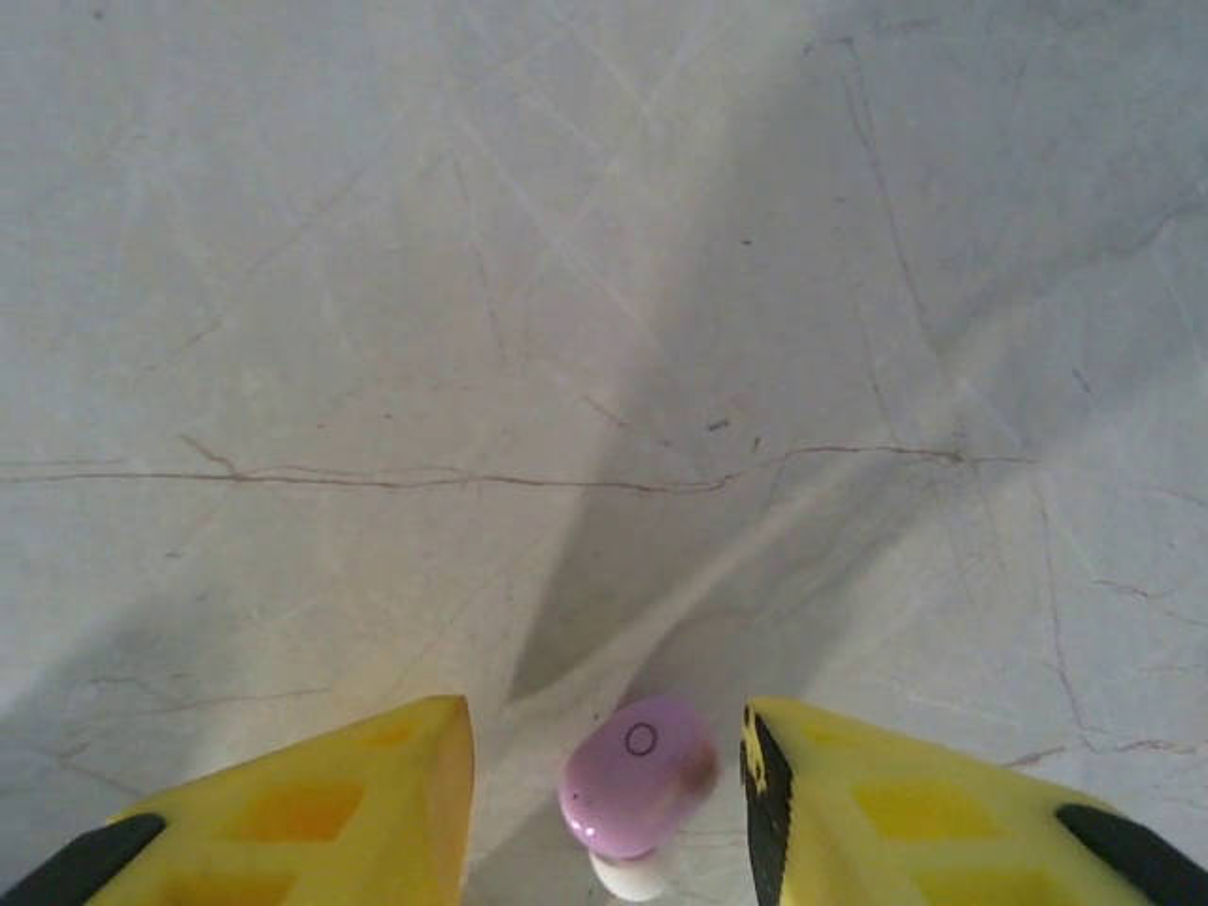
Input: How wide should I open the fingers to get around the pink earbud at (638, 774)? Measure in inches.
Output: 0.6 in wide.
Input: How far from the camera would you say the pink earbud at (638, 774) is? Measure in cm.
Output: Around 9.0 cm.
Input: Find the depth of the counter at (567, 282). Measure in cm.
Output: That's 9.1 cm.
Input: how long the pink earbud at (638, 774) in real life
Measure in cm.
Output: 2.5 cm or so.
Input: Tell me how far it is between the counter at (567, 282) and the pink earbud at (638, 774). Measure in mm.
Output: It comes to 61 mm.
